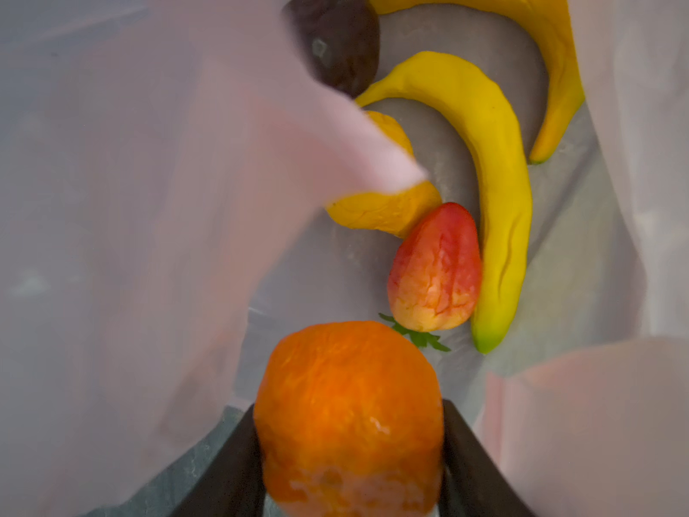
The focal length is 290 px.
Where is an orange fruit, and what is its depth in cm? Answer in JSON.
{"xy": [347, 406], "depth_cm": 7.1}
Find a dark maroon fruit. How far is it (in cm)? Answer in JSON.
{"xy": [336, 26], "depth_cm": 15.5}
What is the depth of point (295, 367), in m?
0.078
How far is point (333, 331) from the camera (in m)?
0.084
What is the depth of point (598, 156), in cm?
17.7
